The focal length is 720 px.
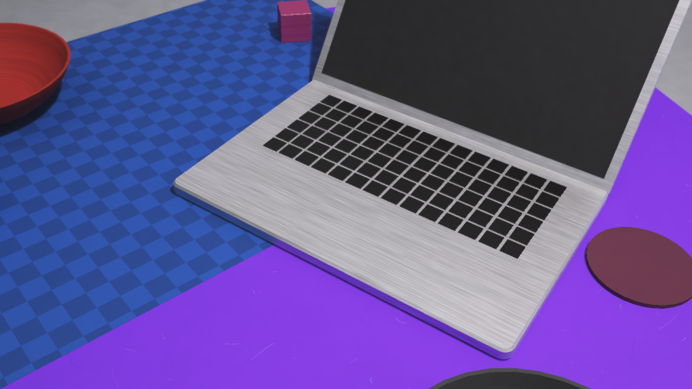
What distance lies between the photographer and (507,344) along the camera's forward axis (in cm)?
51.5

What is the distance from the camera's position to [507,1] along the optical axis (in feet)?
2.25

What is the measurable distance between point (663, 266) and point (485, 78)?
23.9 cm

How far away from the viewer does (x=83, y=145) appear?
0.70m

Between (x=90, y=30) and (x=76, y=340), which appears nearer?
(x=76, y=340)

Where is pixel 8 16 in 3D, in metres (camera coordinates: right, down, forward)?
(-1.090, -0.576, 2.321)

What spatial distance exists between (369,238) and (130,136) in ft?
0.92

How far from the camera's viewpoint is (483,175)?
662 mm

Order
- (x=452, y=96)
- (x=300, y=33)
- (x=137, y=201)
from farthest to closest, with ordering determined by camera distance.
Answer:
(x=300, y=33)
(x=452, y=96)
(x=137, y=201)

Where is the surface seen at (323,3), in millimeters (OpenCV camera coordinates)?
(-78, -654, 2458)

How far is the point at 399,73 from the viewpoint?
29.06 inches

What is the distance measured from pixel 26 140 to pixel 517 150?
0.48 m

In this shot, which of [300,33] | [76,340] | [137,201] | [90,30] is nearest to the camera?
[76,340]

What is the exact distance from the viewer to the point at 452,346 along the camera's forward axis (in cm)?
52.7

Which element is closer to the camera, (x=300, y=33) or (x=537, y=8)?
(x=537, y=8)

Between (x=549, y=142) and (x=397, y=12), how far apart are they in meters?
0.21

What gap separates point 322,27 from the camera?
904mm

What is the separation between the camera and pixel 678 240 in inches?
24.47

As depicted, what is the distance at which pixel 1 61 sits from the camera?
0.79 m

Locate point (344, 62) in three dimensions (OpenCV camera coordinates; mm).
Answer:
(-1, -141, 766)

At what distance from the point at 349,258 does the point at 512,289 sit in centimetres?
12.9

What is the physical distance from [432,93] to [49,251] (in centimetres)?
38.6

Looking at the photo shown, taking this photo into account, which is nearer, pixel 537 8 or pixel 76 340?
pixel 76 340
